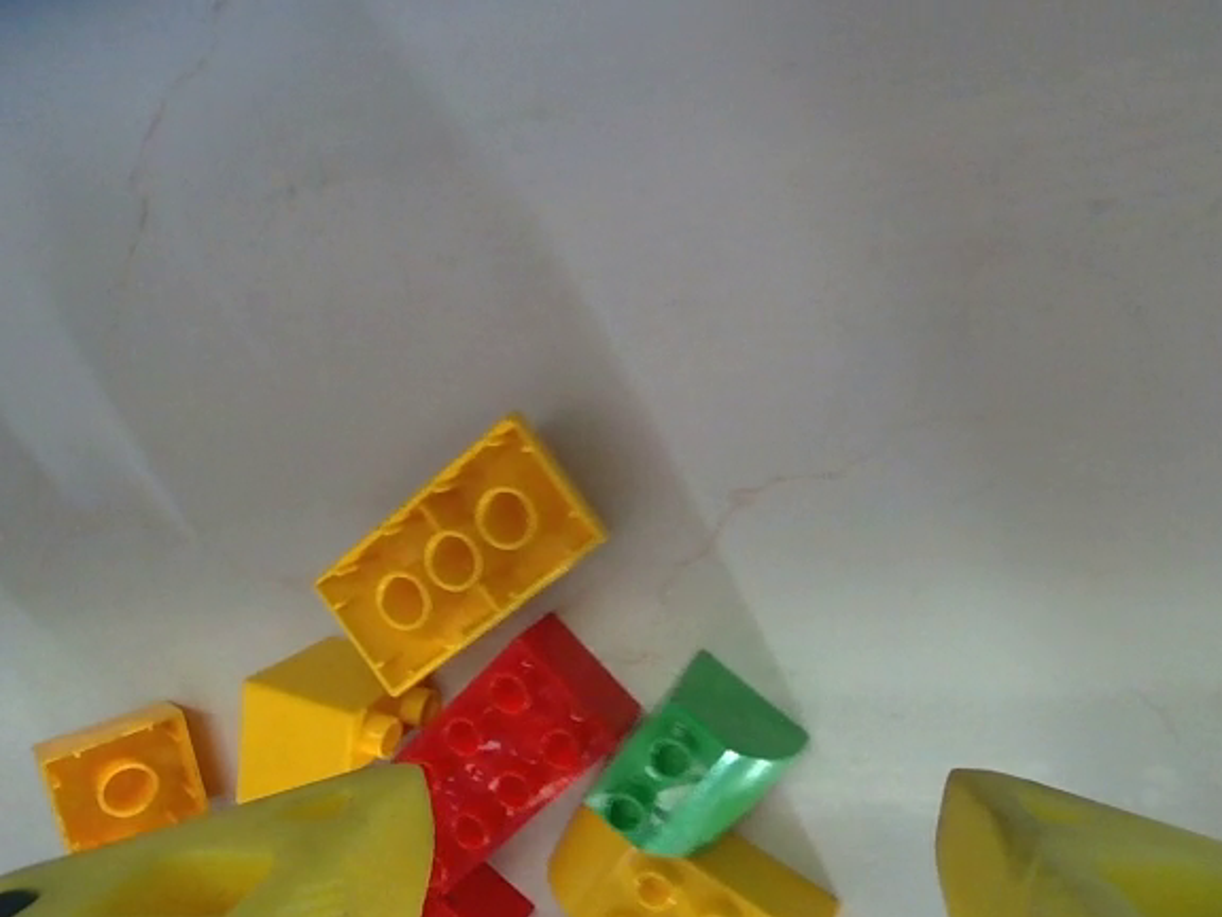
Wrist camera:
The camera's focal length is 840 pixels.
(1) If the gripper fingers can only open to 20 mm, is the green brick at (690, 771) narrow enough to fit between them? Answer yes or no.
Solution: No
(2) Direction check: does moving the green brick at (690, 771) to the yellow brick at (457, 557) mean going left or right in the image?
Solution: Left
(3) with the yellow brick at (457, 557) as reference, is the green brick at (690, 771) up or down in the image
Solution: Down
